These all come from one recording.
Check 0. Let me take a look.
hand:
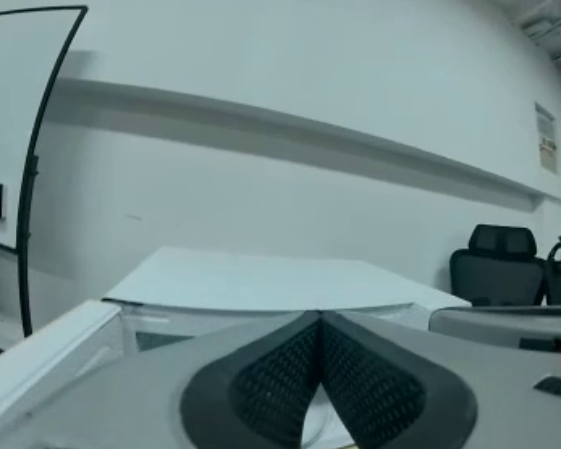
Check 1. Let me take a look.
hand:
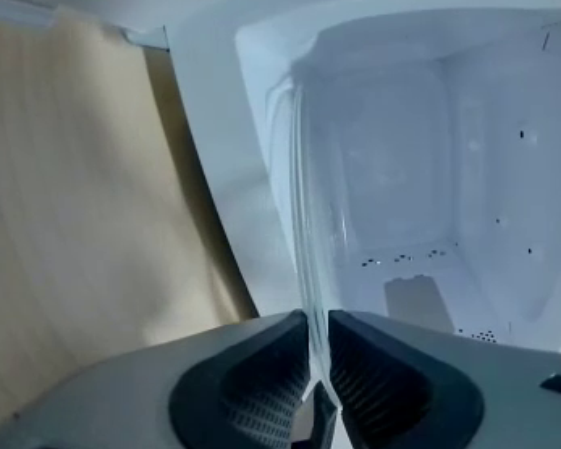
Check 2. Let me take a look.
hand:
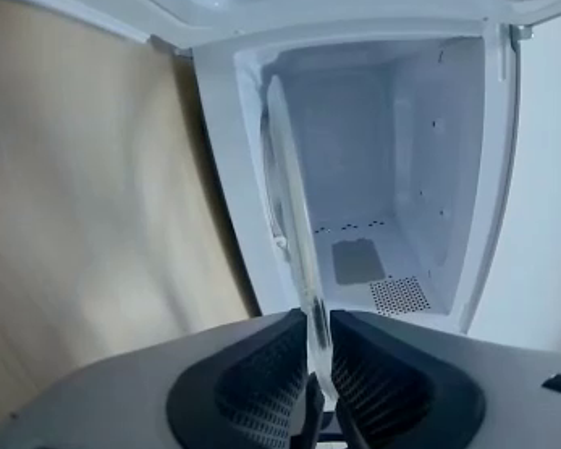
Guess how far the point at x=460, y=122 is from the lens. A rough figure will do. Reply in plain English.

It's 163 mm away.

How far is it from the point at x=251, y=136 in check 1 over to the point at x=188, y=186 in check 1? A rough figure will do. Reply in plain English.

51 mm

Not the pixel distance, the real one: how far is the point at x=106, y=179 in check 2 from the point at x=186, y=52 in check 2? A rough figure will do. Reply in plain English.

Best guess: 98 mm.

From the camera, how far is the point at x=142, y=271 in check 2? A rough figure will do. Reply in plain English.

The depth is 129 mm.

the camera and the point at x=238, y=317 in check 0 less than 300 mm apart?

Yes

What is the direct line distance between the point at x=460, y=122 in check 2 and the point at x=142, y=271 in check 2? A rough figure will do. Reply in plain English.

About 257 mm apart.

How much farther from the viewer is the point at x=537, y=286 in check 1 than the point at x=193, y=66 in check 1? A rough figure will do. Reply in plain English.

Something like 64 mm.

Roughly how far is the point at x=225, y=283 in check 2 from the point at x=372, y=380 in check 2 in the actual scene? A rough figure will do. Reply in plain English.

I'd say 169 mm.

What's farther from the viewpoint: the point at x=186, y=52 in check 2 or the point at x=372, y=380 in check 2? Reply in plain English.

It would be the point at x=186, y=52 in check 2.

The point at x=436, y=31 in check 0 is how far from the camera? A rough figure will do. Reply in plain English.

Depth: 945 mm.

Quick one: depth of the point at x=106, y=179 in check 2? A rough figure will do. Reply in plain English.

Maybe 105 mm.

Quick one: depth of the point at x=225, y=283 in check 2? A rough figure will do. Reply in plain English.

Close to 225 mm.

